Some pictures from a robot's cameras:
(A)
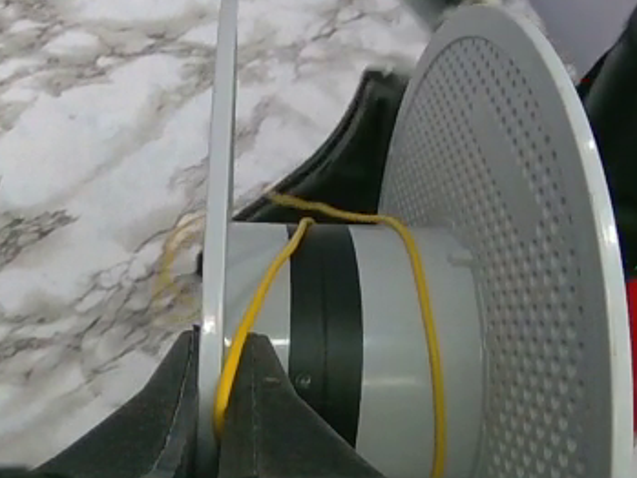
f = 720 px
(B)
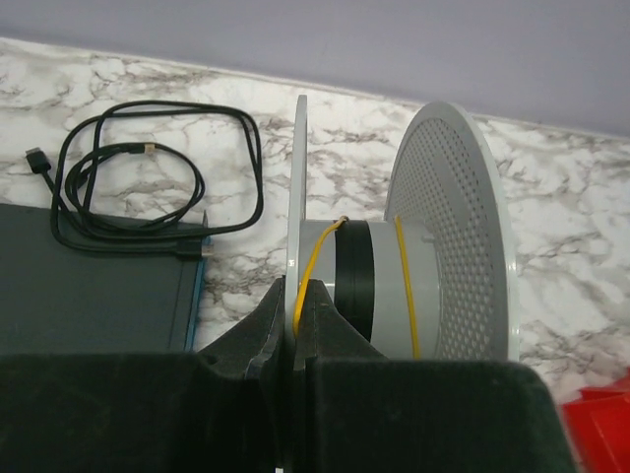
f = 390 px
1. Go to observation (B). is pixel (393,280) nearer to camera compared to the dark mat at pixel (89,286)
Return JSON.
{"result": true}
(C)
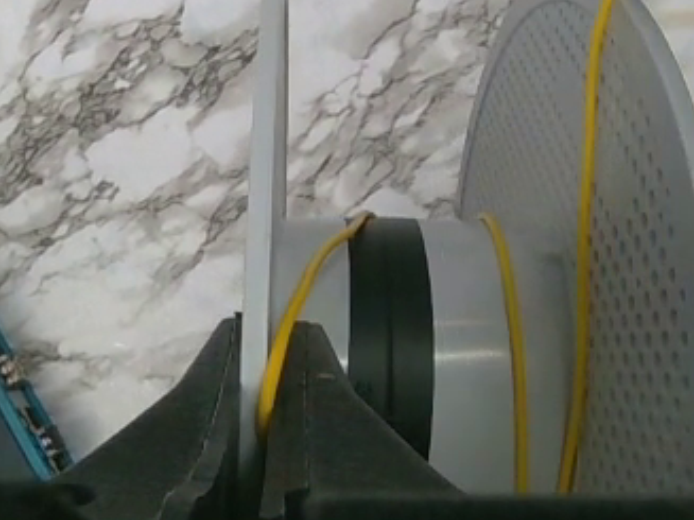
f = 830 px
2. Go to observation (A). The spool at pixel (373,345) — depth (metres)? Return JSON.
{"result_m": 0.165}
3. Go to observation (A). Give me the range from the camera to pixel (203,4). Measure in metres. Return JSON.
{"result_m": 0.611}
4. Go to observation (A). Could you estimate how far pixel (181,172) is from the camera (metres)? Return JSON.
{"result_m": 0.534}
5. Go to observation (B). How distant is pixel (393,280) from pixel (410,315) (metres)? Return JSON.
{"result_m": 0.017}
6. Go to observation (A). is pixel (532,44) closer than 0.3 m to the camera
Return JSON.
{"result": true}
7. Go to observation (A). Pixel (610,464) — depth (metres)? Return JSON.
{"result_m": 0.114}
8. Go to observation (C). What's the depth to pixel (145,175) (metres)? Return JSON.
{"result_m": 0.437}
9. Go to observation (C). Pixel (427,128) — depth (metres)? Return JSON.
{"result_m": 0.438}
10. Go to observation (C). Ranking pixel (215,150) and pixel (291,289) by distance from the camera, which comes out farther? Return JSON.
{"result": "pixel (215,150)"}
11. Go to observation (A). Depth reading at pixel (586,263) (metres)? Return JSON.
{"result_m": 0.124}
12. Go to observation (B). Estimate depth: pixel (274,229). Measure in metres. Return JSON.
{"result_m": 0.508}
